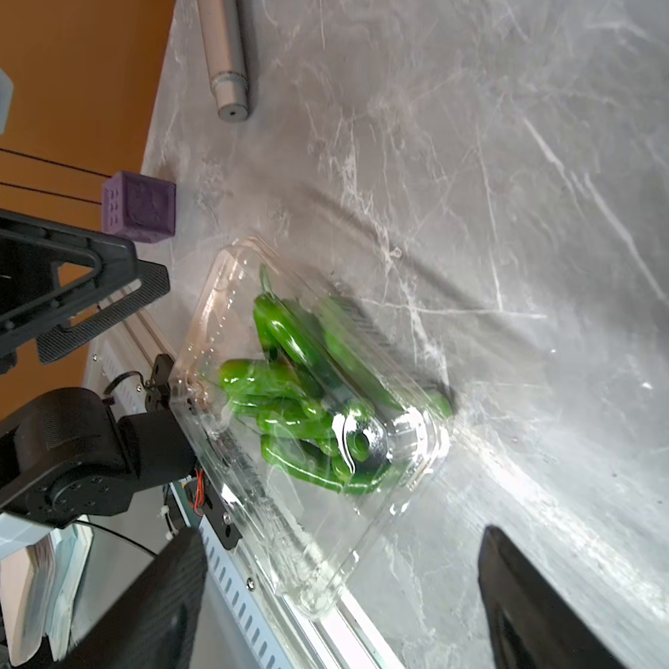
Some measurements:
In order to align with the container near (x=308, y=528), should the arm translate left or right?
left
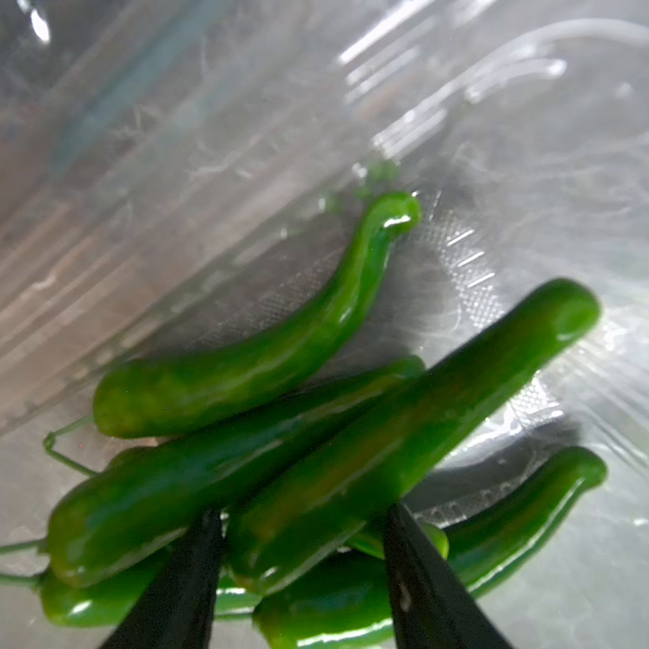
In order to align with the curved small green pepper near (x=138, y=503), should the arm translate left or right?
left
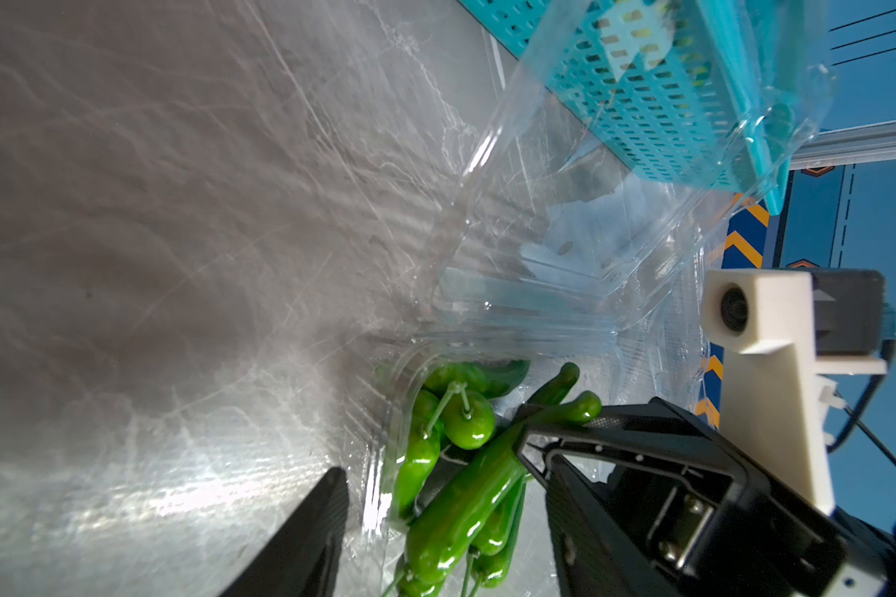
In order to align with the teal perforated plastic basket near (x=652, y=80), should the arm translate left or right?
right
